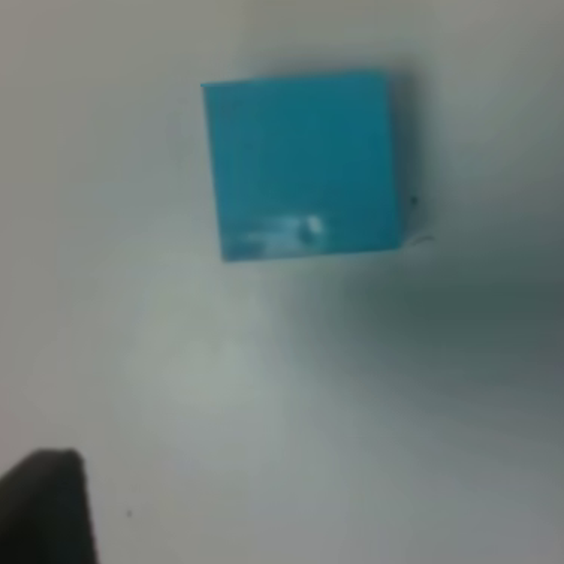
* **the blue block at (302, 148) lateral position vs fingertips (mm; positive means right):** -12
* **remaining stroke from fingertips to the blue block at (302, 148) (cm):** 9
